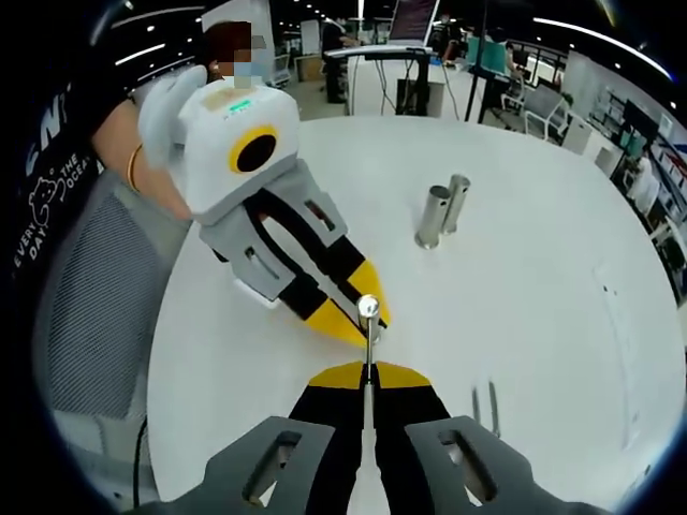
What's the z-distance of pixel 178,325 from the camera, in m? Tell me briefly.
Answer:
Pixel 178,325 lies at roughly 0.176 meters from the camera.
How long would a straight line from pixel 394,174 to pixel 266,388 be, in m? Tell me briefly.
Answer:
From pixel 394,174 to pixel 266,388 it is 0.292 meters.
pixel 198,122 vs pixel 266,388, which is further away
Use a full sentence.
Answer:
Between pixel 266,388 and pixel 198,122, the one that lies farther from the camera is pixel 266,388.
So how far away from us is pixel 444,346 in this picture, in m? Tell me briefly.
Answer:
Pixel 444,346 has a depth from the camera of 0.166 meters.
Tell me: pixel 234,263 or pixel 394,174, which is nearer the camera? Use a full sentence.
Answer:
Of pixel 394,174 and pixel 234,263, the one nearer the lens is pixel 234,263.
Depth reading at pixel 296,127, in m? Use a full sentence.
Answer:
The distance between the camera and pixel 296,127 comes out to 0.097 meters.
